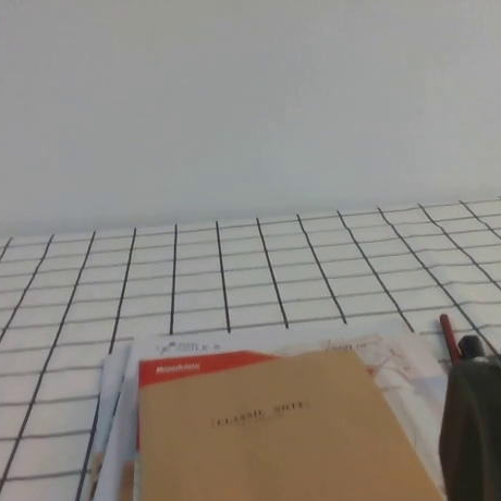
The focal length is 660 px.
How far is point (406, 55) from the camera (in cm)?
69.9
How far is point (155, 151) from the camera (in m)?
0.743
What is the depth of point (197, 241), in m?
0.732
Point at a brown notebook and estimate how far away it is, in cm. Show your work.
Pixel: (292, 440)
Endpoints: (141, 436), (405, 436)
Apparent size = 405 - 141 = 264 px
Real size ≈ 14.5 cm
Depth = focal length * real size / apparent size = 660 * 14.5 / 264 = 36.2 cm
